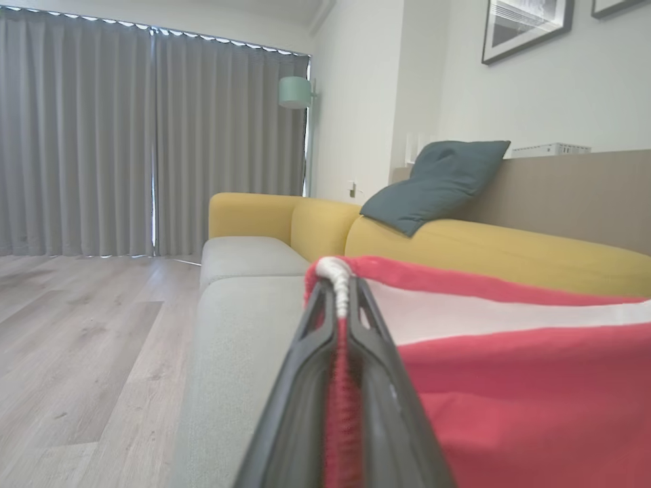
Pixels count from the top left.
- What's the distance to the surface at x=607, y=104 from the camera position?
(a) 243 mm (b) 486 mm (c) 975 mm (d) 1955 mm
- (c)
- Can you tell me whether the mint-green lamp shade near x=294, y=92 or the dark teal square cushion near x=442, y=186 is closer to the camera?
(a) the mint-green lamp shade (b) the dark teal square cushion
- (b)
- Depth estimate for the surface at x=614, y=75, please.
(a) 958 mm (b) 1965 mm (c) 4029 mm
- (a)
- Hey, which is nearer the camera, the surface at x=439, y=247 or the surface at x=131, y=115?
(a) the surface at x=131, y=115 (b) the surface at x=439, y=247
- (b)
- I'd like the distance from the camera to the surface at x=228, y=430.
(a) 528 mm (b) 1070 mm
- (a)
